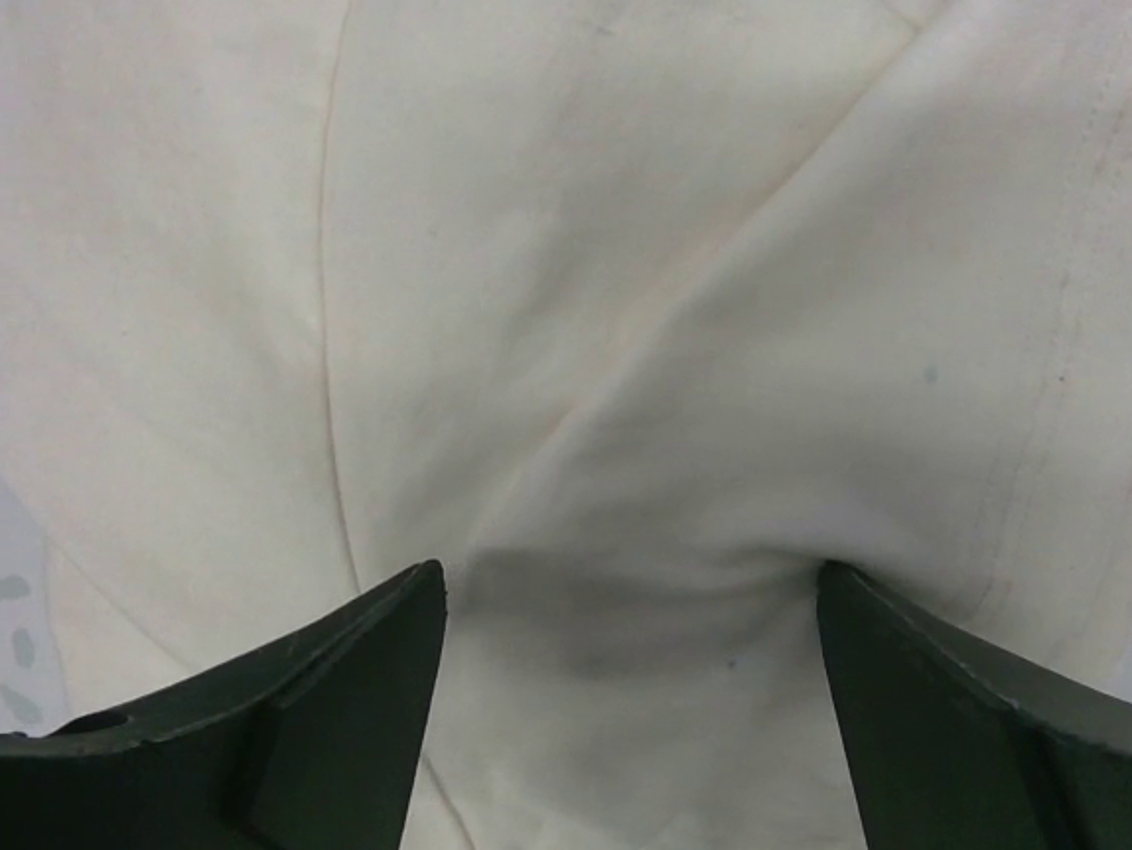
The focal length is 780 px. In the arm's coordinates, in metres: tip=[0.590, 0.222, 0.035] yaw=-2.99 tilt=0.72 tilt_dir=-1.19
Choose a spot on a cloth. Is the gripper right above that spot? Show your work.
Cloth: pixel (636, 310)
Where the gripper would land: (629, 578)
Error right in the picture: about 0.002 m
Error up in the picture: about 0.050 m
Picture right, in the arm's axes = (cos(yaw), sin(yaw)) = (cos(-2.99), sin(-2.99)) = (-0.989, -0.151)
Picture up, in the arm's axes = (-sin(yaw), cos(yaw)) = (0.151, -0.989)
Move = error right * picture right + error up * picture up = 0.002 * (-0.989, -0.151) + 0.050 * (0.151, -0.989) = (0.006, -0.050) m
Goal = tip + move = (0.590, 0.222) + (0.006, -0.050) = (0.596, 0.172) m
Length of the move = sqrt(0.006^2 + (-0.050)^2) = 0.050 m
Lined up (within 0.02 m)? 0.050 >= 0.02, so no
